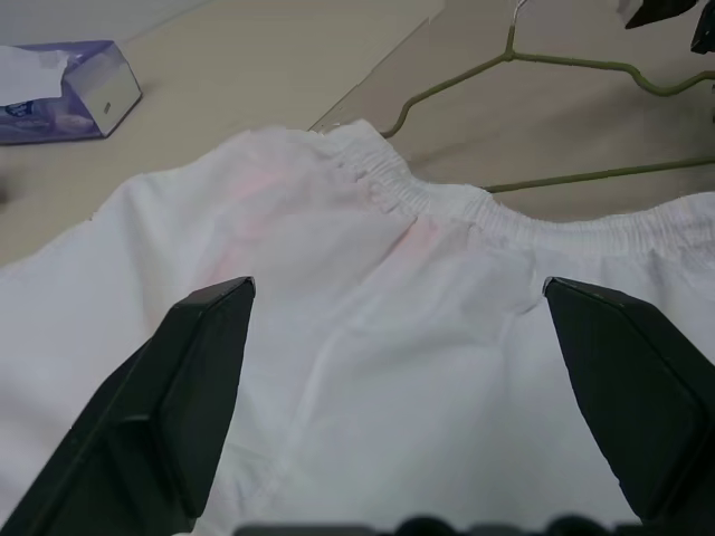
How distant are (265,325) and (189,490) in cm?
15.4

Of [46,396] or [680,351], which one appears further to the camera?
[46,396]

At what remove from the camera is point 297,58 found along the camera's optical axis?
1.639 ft

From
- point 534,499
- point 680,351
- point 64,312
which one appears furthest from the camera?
point 64,312

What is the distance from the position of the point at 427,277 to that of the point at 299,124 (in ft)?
0.763

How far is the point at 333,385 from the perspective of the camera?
0.644 feet

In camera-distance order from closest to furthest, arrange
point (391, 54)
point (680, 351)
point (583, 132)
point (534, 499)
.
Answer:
point (680, 351) → point (534, 499) → point (583, 132) → point (391, 54)

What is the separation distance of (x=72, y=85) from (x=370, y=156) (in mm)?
276

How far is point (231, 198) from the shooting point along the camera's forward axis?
11.22 inches

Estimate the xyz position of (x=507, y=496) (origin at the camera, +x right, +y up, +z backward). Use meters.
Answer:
(0.056, -0.084, -0.161)

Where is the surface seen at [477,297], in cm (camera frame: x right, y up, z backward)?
(6.0, -1.4, -21.8)

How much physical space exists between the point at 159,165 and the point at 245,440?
272 mm

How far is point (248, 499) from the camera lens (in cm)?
16.9

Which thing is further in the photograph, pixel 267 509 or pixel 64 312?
pixel 64 312

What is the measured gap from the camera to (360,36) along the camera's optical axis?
1.741ft

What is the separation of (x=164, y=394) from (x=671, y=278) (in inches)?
9.45

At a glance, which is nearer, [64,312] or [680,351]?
[680,351]

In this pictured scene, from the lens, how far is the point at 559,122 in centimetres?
35.6

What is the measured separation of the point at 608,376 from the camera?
8.0cm

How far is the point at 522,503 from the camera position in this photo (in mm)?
159

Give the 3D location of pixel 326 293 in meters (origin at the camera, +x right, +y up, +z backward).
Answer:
(-0.015, -0.012, -0.225)

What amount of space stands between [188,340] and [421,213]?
8.28 inches

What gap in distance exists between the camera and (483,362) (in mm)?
194
